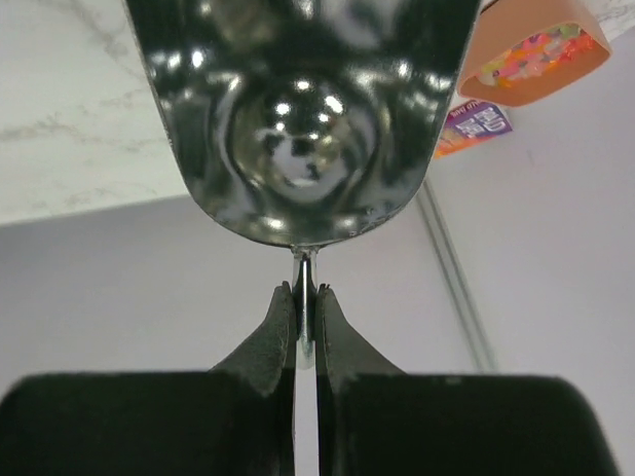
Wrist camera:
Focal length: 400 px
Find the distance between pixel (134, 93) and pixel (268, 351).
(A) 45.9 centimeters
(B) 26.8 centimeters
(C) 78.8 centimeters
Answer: (B) 26.8 centimeters
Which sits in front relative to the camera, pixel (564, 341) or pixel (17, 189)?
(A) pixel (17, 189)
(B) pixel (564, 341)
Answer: (A) pixel (17, 189)
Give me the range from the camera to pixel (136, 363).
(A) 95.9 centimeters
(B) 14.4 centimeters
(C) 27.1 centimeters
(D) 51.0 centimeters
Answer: (D) 51.0 centimeters
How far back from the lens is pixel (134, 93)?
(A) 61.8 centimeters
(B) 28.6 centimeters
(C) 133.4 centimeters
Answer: (B) 28.6 centimeters
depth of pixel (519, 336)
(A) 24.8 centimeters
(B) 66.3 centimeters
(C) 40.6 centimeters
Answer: (B) 66.3 centimeters
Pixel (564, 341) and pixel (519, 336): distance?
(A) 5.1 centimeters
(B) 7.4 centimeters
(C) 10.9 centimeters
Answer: (B) 7.4 centimeters
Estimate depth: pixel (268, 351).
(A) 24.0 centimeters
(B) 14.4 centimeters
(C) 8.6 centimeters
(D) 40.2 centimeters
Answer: (C) 8.6 centimeters
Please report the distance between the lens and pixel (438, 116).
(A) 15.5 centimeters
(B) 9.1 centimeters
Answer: (B) 9.1 centimeters
